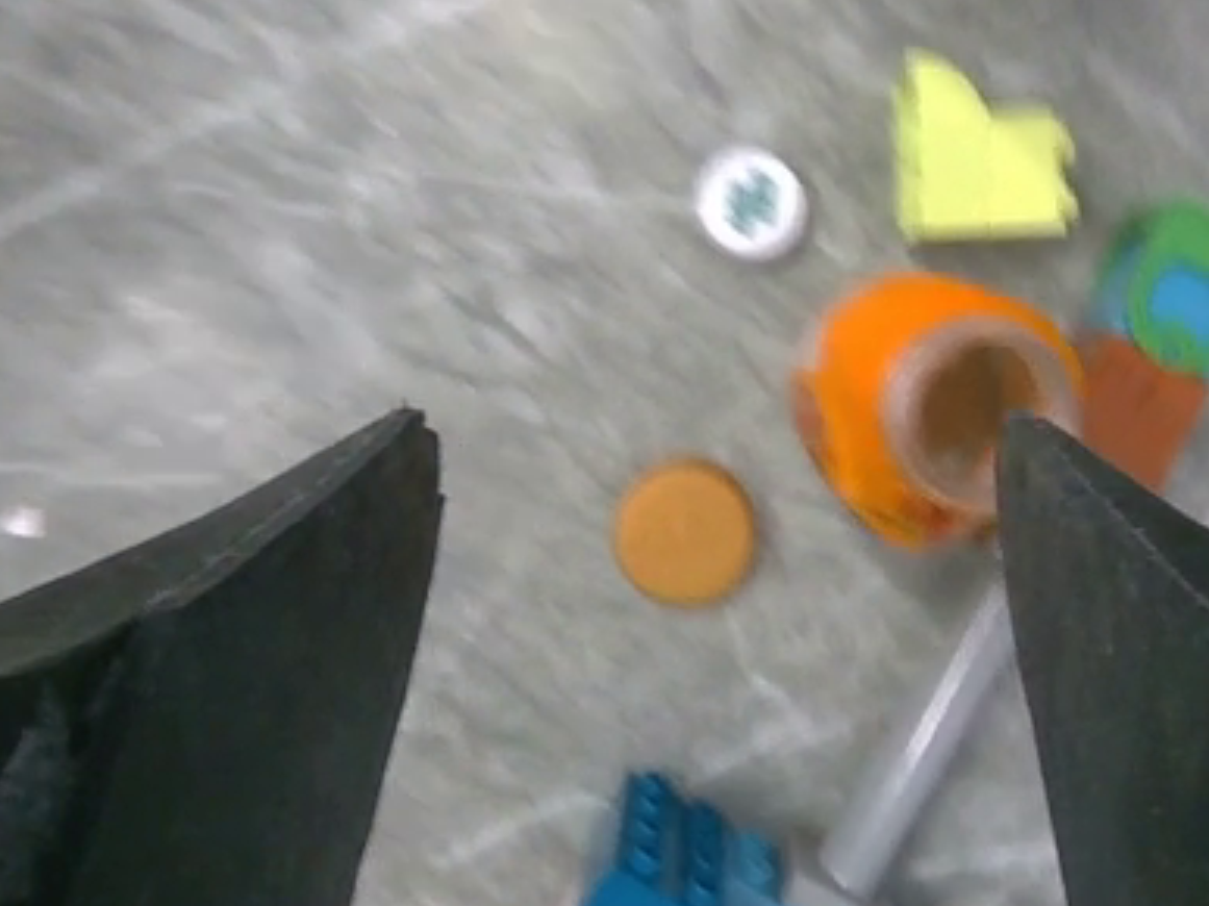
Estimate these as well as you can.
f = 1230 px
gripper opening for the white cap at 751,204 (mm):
33
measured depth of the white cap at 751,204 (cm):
34
